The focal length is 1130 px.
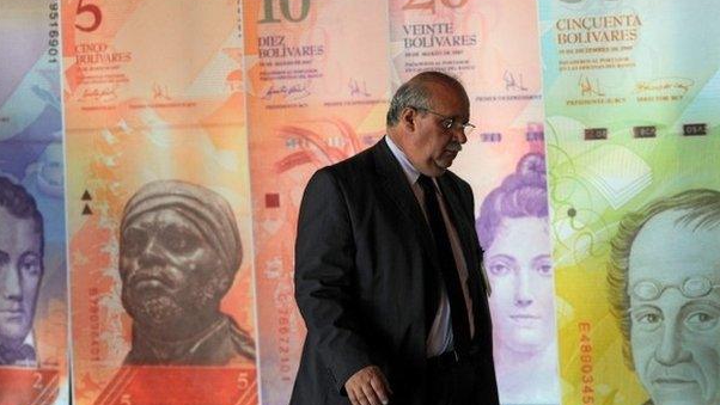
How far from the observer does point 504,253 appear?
476 cm

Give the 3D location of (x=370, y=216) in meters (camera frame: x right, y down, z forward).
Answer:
(0.03, 0.04, 2.91)

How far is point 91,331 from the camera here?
5371 millimetres

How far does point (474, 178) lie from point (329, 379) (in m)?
2.02

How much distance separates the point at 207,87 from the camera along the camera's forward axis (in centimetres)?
522

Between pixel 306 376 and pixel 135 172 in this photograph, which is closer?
pixel 306 376

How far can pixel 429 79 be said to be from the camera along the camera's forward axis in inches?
116

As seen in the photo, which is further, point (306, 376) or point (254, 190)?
point (254, 190)

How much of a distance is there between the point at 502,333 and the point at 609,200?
28.3 inches

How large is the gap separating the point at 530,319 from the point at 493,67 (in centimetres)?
106

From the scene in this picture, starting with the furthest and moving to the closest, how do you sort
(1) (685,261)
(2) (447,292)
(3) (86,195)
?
(3) (86,195) → (1) (685,261) → (2) (447,292)

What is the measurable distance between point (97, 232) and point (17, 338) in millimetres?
711

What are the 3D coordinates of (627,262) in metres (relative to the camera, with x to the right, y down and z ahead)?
(1.08, 0.24, 4.59)

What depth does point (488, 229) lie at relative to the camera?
4.77m

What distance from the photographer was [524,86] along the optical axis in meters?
4.67

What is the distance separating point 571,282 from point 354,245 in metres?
1.96

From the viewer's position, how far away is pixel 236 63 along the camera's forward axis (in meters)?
5.17

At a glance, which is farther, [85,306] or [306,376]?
[85,306]

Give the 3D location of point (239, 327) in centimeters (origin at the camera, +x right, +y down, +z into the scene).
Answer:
(-56, 58, 526)

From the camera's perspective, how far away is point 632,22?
4.53 m

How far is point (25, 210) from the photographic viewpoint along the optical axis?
18.2 feet

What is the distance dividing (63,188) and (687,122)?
292cm

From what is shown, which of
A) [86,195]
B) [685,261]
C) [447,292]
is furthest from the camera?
[86,195]
